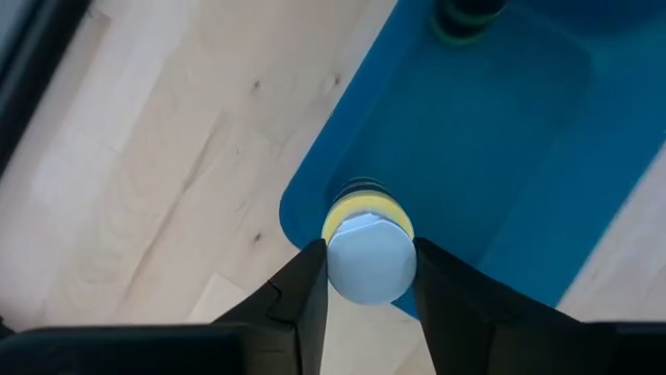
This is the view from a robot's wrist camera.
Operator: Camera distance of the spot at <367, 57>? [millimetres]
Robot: It's roughly 140 mm from the lens.
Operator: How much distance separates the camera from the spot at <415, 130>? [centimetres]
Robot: The camera is 20.6 cm from the spot at <415, 130>.
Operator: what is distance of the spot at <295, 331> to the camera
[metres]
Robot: 0.059 m from the camera.
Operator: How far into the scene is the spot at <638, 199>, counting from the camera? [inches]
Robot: Maybe 7.8 in.
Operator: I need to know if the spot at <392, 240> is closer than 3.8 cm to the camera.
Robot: No
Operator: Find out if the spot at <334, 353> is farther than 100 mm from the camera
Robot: Yes
